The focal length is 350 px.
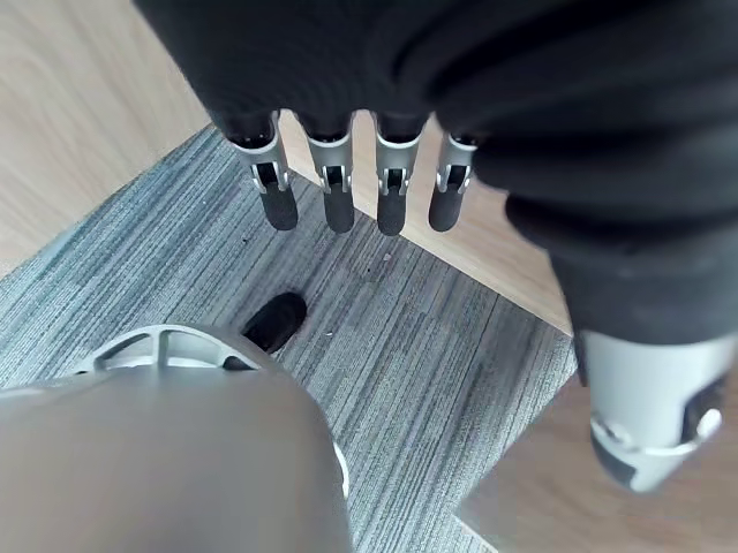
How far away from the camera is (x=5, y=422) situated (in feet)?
0.392

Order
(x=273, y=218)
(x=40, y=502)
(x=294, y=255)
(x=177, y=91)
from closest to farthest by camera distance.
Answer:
(x=40, y=502)
(x=273, y=218)
(x=177, y=91)
(x=294, y=255)

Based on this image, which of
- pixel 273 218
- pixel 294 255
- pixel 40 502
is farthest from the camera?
pixel 294 255

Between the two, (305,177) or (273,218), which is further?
(305,177)

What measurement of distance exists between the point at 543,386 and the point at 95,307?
0.780 m

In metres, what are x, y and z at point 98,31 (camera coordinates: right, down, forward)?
(-0.294, -0.268, 0.362)

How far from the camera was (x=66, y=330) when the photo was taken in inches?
20.60

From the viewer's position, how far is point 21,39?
0.309 m

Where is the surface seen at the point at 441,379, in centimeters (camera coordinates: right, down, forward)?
(11.2, 16.7, 63.1)

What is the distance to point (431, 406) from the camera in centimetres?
61.6

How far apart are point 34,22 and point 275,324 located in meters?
0.420

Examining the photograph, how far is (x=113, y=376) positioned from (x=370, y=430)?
47.6 cm

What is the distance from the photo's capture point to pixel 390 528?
554mm

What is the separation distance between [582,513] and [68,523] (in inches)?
6.30

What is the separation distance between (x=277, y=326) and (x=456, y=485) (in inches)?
15.79

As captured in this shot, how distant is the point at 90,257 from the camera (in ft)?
1.813

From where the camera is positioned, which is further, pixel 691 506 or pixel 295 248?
pixel 295 248

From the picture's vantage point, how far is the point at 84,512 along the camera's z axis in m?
0.091

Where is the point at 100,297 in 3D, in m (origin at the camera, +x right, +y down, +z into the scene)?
(-0.432, 0.016, 0.543)

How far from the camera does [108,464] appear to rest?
4.17 inches

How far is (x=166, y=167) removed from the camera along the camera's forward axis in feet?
2.010

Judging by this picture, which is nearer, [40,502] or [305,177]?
[40,502]

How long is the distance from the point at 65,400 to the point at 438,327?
570 mm
